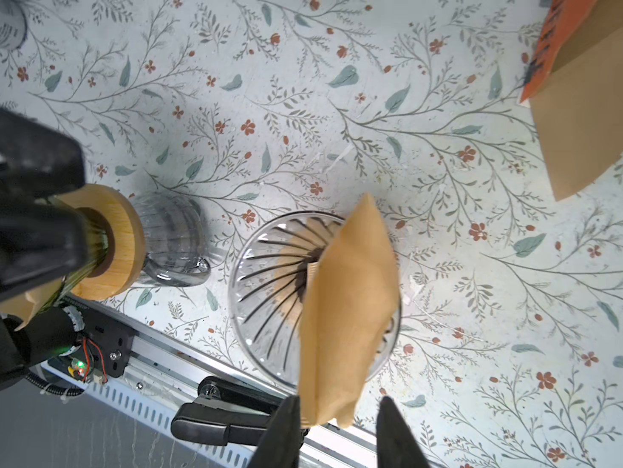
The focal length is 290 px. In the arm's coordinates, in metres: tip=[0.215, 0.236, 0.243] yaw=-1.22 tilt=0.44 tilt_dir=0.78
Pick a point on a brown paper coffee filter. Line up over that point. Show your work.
Brown paper coffee filter: at (347, 309)
Where the gripper would land: (355, 350)
Error right in the picture: about -0.003 m
Error up in the picture: about 0.021 m
Picture right, in the arm's axes = (cos(yaw), sin(yaw)) = (cos(-1.22), sin(-1.22)) = (0.344, -0.939)
Picture up, in the arm's axes = (-sin(yaw), cos(yaw)) = (0.939, 0.344)
Move = error right * picture right + error up * picture up = -0.003 * (0.344, -0.939) + 0.021 * (0.939, 0.344) = (0.019, 0.010) m
New position = tip + move = (0.215, 0.236) + (0.019, 0.010) = (0.234, 0.246) m
Length of the move = sqrt(0.019^2 + 0.010^2) = 0.021 m
Lined up before the move (within 0.02 m)? 0.021 >= 0.02, so no
